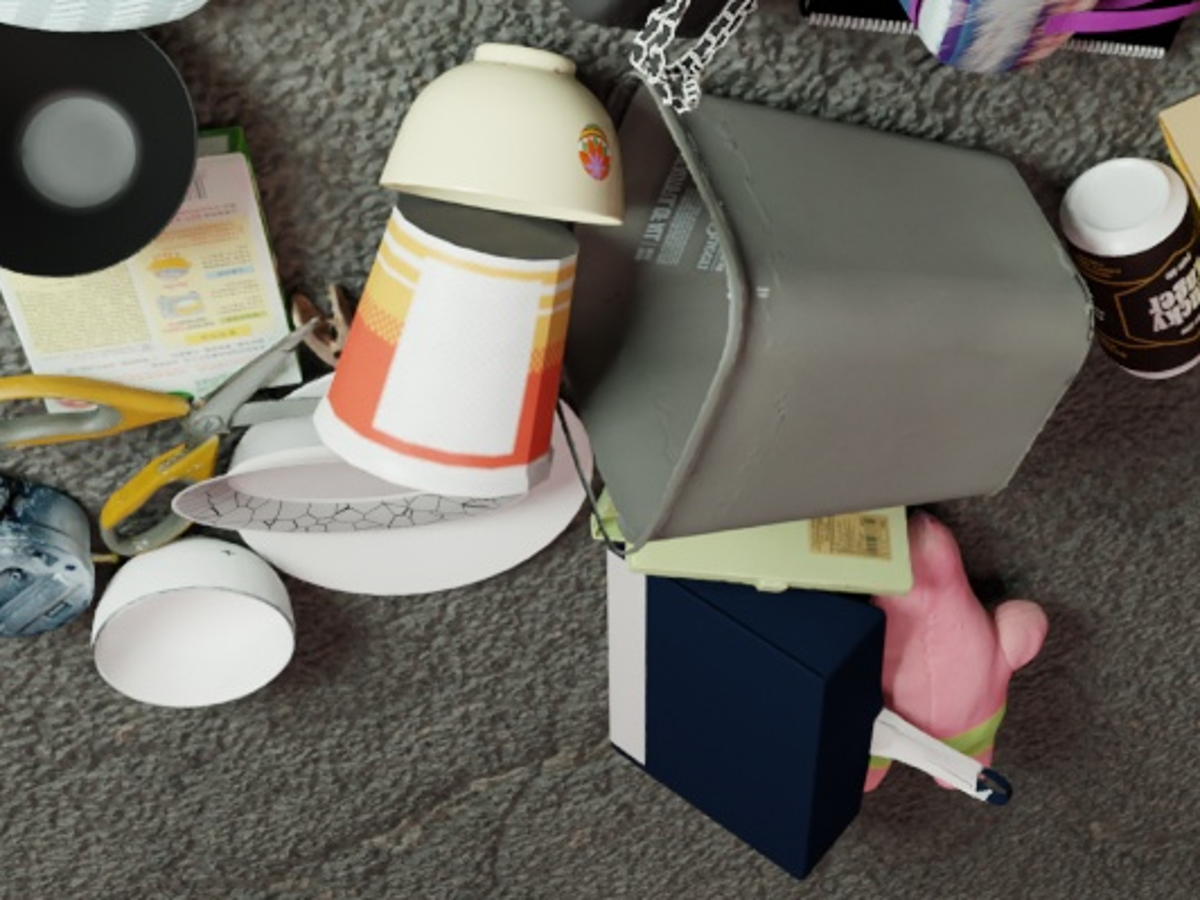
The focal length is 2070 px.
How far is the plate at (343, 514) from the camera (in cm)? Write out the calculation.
Edge pixels: (177, 493), (505, 507)
Real size: about 17.9 cm
Apparent size = sqrt((505 - 177)^2 + (507 - 493)^2) = 328 px
Depth = focal length * real size / apparent size = 2070 * 17.9 / 328 = 113.0 cm
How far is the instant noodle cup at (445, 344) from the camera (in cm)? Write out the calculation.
Edge pixels: (477, 208), (424, 491)
Real size: about 14.7 cm
Apparent size = sqrt((477 - 424)^2 + (491 - 208)^2) = 288 px
Depth = focal length * real size / apparent size = 2070 * 14.7 / 288 = 105.7 cm
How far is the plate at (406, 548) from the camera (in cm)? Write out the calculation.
Edge pixels: (231, 475), (583, 493)
Real size: about 20.5 cm
Apparent size = sqrt((583 - 231)^2 + (493 - 475)^2) = 352 px
Depth = focal length * real size / apparent size = 2070 * 20.5 / 352 = 120.6 cm
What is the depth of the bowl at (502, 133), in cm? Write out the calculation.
Edge pixels: (380, 180), (623, 180)
Real size: about 11.7 cm
Apparent size = 623 - 380 = 243 px
Depth = focal length * real size / apparent size = 2070 * 11.7 / 243 = 99.7 cm
